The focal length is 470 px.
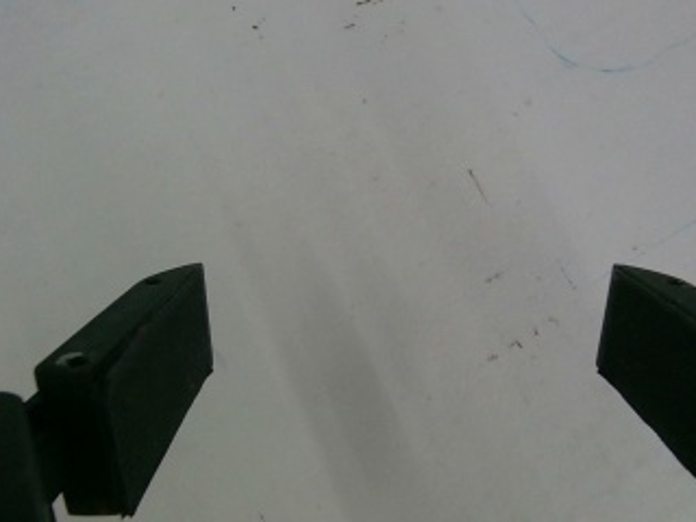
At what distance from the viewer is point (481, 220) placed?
0.628ft

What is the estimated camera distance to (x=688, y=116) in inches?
7.99

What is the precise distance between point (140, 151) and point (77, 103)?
34 mm

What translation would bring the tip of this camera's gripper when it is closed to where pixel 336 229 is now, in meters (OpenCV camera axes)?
(-0.016, -0.019, 0.077)

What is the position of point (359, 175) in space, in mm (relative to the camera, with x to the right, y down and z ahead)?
(5, -35, 194)

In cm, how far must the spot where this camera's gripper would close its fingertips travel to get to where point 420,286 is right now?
7.6

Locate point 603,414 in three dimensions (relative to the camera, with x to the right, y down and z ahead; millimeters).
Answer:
(98, 59, 178)

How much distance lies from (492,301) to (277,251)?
87 mm

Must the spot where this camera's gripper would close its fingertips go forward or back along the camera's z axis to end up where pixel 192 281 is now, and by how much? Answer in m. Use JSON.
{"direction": "back", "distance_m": 0.021}

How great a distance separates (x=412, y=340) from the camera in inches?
7.16

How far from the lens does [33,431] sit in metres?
0.064

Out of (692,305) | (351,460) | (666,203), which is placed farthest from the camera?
(666,203)

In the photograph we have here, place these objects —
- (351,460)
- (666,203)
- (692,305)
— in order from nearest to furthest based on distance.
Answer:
(692,305)
(351,460)
(666,203)

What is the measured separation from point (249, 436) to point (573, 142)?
177 mm

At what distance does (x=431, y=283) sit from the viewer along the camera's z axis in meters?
0.186

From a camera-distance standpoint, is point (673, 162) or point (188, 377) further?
point (673, 162)

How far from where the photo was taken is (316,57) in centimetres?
20.3

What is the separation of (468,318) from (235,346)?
9.0 centimetres

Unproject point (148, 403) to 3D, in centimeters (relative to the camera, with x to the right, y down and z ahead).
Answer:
(-3.1, 2.2, 7.5)

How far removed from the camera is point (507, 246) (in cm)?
19.0

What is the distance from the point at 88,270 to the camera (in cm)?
18.4

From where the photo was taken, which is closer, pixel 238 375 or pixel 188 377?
pixel 188 377

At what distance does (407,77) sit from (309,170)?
6.0cm

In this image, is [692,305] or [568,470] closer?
[692,305]

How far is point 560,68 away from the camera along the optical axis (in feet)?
0.675

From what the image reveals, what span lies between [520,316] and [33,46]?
23.0 cm

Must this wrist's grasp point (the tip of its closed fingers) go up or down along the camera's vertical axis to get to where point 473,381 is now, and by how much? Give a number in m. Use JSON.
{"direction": "down", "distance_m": 0.040}
